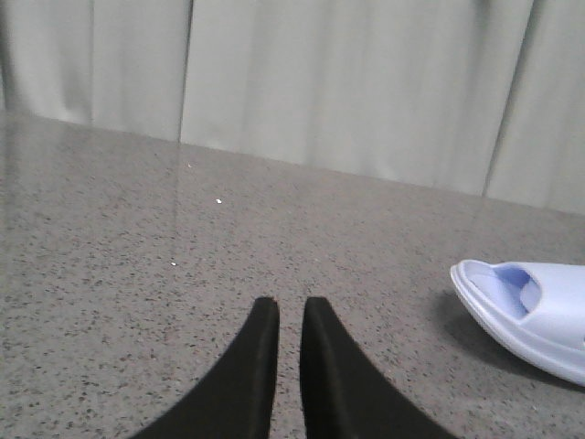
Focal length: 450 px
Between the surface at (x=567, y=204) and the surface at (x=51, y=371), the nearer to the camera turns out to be the surface at (x=51, y=371).
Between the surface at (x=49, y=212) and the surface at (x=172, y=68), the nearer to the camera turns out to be the surface at (x=49, y=212).
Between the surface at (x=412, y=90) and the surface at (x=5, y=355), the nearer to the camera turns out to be the surface at (x=5, y=355).
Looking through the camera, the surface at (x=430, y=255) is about 423 mm away.
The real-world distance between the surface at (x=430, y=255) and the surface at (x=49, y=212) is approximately 333 mm.
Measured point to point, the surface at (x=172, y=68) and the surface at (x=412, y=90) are 319 mm apart.
